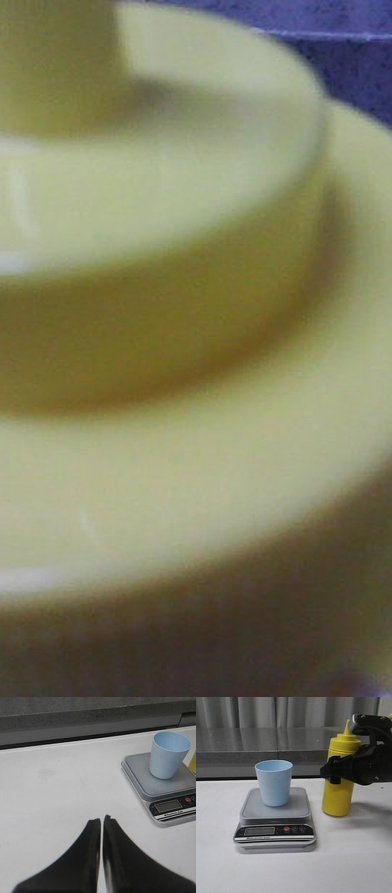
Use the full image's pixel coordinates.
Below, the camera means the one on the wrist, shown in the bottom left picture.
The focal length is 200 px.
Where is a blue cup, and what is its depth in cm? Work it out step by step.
Position in the image: (168, 755)
Opposite edges: (164, 778), (174, 732)
Size in pixels = √((174 - 164)² + (778 - 732)²) = 47 px
Physical size ≈ 10.0 cm
Distance = focal length · physical size / size in pixels = 200 · 10.0 / 47 = 42.6 cm
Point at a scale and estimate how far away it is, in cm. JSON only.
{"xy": [170, 790], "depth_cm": 42.6}
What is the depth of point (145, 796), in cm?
41.8
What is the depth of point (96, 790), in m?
0.467
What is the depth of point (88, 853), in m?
0.080
